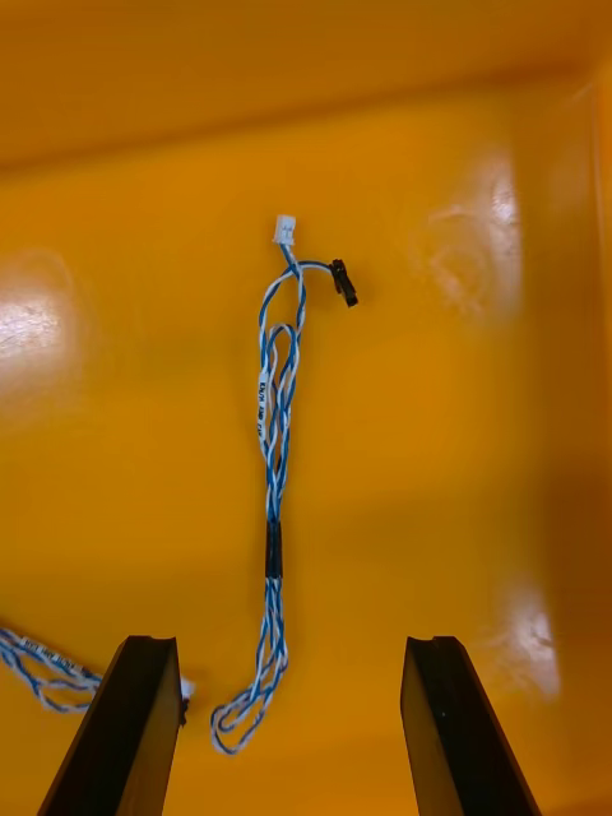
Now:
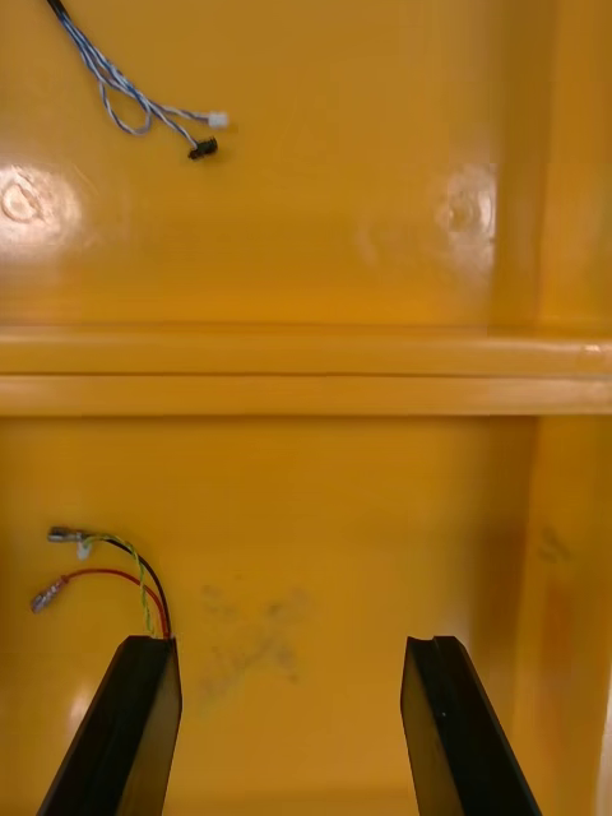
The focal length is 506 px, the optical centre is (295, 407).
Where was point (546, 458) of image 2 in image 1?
out of view
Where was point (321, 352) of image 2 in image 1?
out of view
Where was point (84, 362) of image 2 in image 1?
out of view
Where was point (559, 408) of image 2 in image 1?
out of view
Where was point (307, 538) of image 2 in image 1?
out of view
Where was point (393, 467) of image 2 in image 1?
out of view
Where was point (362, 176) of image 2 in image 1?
[380, 688]
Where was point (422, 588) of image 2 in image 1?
out of view
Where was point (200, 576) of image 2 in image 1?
out of view
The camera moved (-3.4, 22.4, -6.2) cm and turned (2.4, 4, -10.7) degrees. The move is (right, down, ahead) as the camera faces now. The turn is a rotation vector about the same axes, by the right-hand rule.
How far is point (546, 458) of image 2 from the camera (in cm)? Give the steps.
In image 1: out of view, so can't triangulate
Depth ≈ 25.8 cm
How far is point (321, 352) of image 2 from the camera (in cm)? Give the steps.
In image 1: out of view, so can't triangulate
Depth ≈ 18.9 cm
